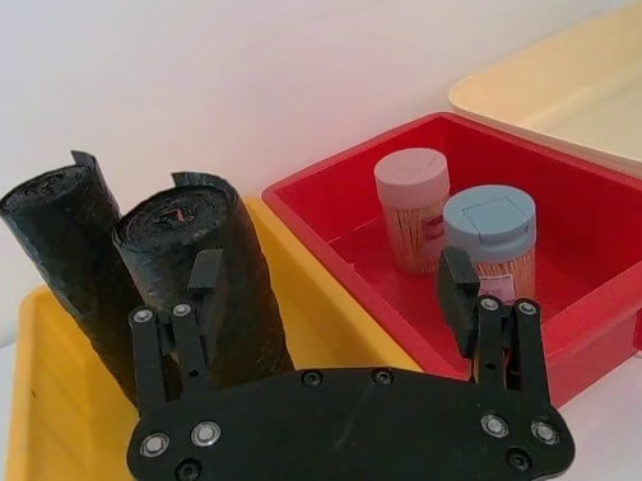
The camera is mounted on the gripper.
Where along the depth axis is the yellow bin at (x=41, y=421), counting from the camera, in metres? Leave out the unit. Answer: 0.261
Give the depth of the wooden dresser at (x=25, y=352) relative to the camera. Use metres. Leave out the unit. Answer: No wooden dresser in this image.
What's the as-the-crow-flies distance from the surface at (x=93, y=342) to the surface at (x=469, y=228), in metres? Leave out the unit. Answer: 0.213
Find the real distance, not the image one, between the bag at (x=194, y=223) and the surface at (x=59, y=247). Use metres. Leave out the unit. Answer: 0.097
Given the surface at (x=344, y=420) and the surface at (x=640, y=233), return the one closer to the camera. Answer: surface at (x=344, y=420)
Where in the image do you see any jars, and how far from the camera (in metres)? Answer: (x=410, y=210), 0.334 meters
